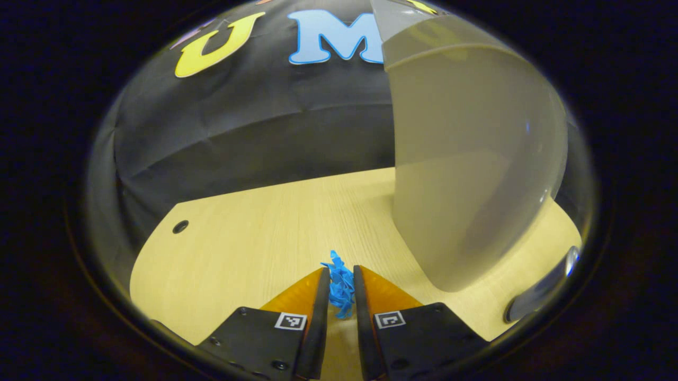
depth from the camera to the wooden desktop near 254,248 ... 22.8 centimetres
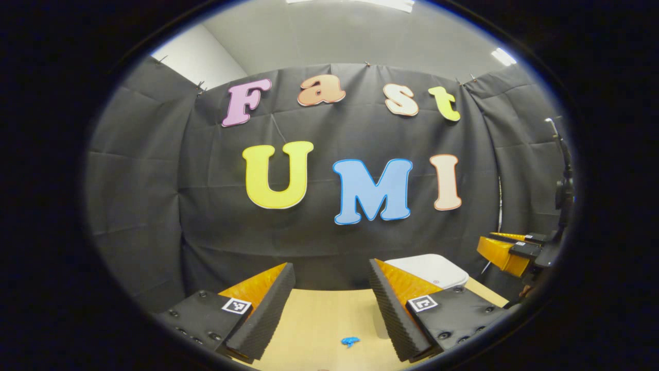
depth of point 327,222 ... 71.4 centimetres
